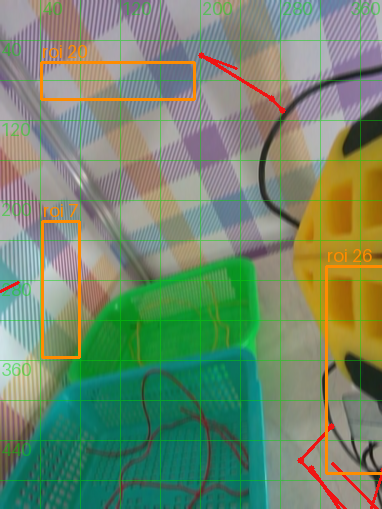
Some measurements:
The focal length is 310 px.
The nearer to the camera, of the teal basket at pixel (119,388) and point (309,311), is the teal basket at pixel (119,388).
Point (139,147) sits 31 inches from the camera.
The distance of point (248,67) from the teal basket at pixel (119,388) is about 27 inches.
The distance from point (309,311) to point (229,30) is 23 inches.
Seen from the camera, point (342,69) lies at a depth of 25 inches.
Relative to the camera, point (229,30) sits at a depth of 25 inches.
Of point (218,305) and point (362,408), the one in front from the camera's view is point (362,408).
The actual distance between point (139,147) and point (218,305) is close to 17 inches.
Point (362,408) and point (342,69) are 27 inches apart.
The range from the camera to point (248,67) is 26 inches.
